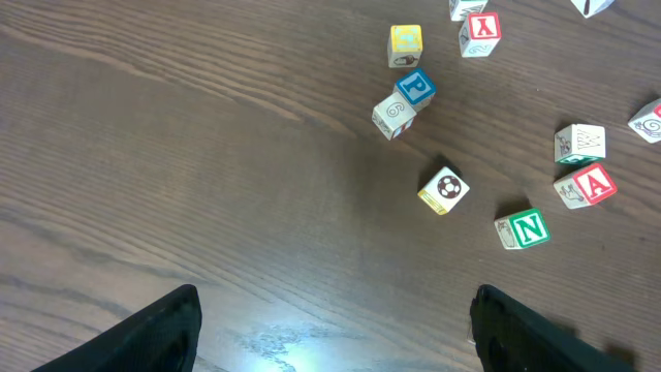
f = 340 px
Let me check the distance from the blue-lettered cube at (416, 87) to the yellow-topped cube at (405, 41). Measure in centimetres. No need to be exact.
In the real scene, the blue-lettered cube at (416, 87) and the yellow-topped cube at (405, 41) are separated by 5 cm, point to point.
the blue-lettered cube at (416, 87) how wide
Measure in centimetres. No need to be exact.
The real-world width of the blue-lettered cube at (416, 87) is close to 4 cm.
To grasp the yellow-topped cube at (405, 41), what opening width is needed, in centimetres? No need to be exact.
The estimated width of the yellow-topped cube at (405, 41) is 3 cm.
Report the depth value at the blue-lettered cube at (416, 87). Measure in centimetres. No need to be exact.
The z-distance from the camera to the blue-lettered cube at (416, 87) is 32 cm.
